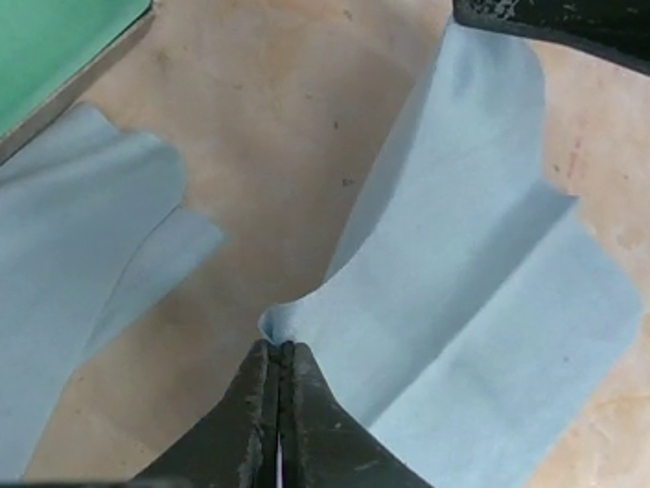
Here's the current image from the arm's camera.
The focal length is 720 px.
Estimate the distance that separates the spot at pixel 343,472 and the spot at pixel 78,69. Report lengths in cm. Leave out the unit.
12.7
Give me the direct distance from the spot at pixel 229,313 to the spot at pixel 234,409. Report lengths in cm. Leave out the unit.
8.7
Find the distance between the spot at pixel 343,472 and the camera. Report lengths in cm. Leave out the unit.
8.2
